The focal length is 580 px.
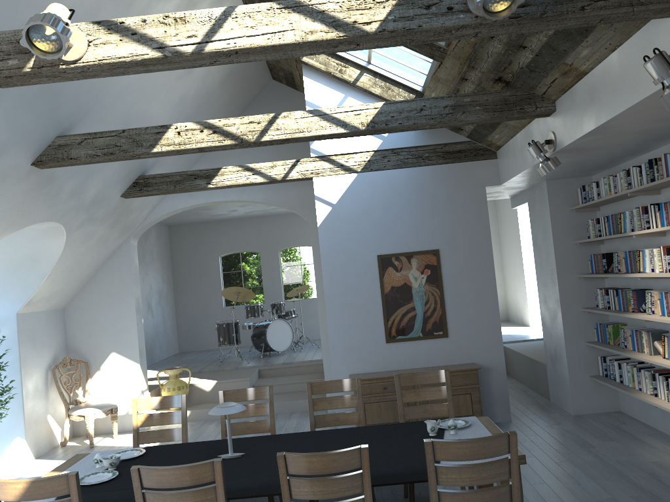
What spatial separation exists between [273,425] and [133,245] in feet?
14.9

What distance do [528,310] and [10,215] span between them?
9.39 m

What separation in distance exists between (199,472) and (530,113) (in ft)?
12.7

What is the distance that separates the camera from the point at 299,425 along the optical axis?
7.53 metres

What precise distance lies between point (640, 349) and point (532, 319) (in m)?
5.92

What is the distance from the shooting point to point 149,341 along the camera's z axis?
11520 millimetres

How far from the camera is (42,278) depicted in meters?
7.00

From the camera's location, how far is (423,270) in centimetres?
687

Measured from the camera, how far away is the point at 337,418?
4.86 meters

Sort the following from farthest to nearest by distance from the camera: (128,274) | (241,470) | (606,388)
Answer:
(128,274), (606,388), (241,470)

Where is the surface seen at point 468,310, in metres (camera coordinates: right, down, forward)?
(1.58, 0.70, 6.84)

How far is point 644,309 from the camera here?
564 centimetres

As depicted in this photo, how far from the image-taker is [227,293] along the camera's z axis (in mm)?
10872

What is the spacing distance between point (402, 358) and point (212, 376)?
3.85 m

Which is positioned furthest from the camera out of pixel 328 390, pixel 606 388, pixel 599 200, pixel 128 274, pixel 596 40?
pixel 128 274

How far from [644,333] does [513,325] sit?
6.58m

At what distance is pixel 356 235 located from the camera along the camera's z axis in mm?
6915

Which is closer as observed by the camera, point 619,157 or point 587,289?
point 619,157

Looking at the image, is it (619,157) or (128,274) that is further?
(128,274)

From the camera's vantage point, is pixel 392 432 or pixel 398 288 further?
pixel 398 288

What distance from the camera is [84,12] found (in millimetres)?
4205

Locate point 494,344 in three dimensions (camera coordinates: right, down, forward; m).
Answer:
(1.88, 1.10, 6.82)

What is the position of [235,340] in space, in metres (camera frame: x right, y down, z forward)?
(-1.81, 1.62, 10.54)
